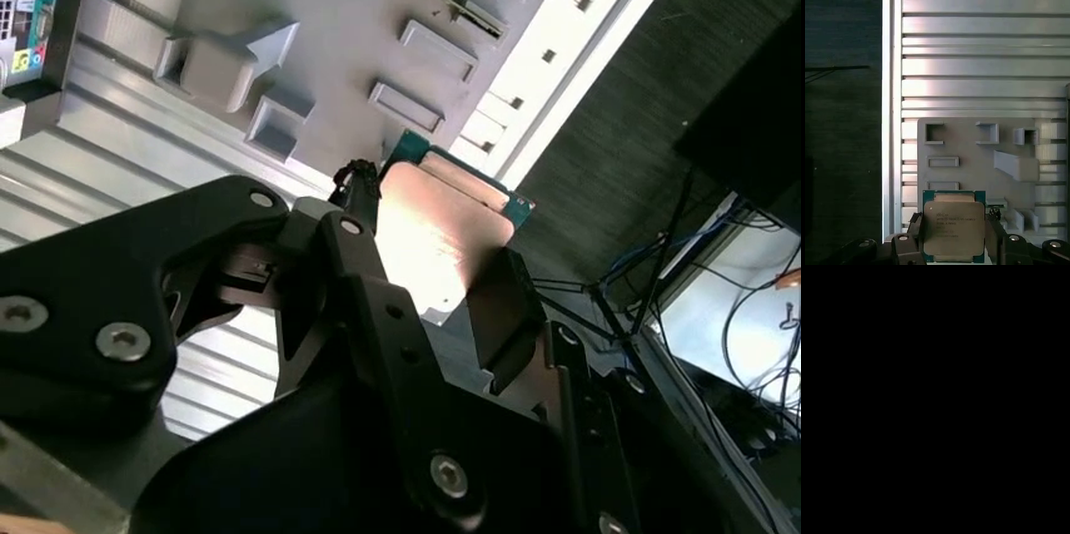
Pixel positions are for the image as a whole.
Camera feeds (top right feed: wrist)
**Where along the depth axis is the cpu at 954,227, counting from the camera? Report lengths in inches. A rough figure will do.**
About 6 in.

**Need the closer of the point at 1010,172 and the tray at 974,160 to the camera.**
The closer one is the point at 1010,172.

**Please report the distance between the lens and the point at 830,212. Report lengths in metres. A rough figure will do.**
1.25 m.

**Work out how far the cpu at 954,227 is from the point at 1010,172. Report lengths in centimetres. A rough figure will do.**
I get 19 cm.

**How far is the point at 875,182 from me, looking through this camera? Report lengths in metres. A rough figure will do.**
Maybe 1.24 m.

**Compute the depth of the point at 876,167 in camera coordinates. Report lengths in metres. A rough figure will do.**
The point at 876,167 sits about 1.24 m away.

